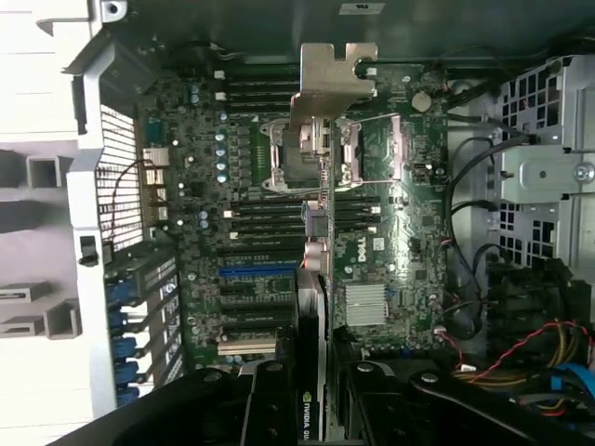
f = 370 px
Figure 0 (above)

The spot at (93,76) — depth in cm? 23.1 cm
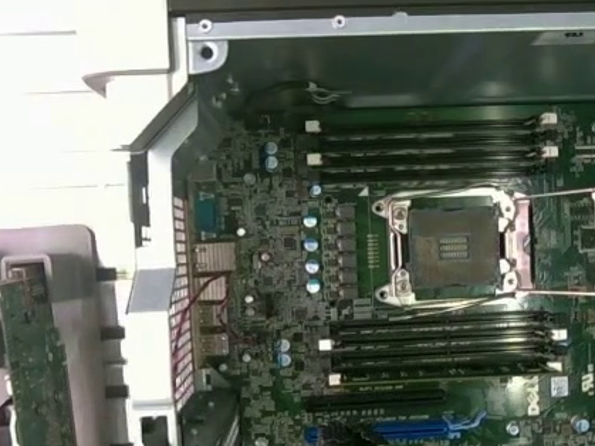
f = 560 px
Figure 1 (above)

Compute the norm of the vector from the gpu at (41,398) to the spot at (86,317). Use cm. 6.8 cm
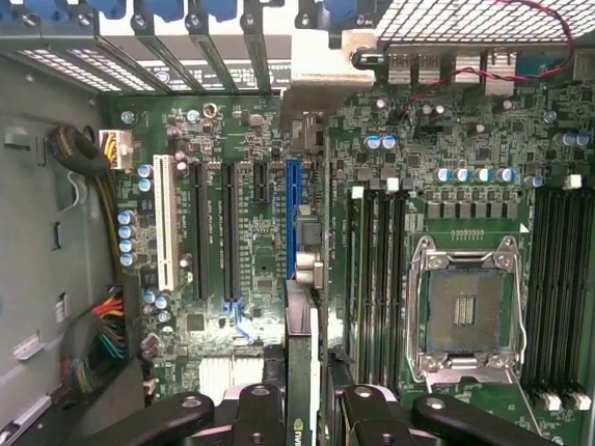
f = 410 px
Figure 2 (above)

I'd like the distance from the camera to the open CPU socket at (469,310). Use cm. 27.8 cm
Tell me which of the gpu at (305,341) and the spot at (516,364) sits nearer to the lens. The gpu at (305,341)
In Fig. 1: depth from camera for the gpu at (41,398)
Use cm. 31.7 cm
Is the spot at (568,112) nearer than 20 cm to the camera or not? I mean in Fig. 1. Nope
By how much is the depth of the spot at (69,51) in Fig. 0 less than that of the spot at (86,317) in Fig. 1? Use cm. 15.6 cm
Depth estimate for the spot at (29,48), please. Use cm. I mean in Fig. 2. 16.0 cm
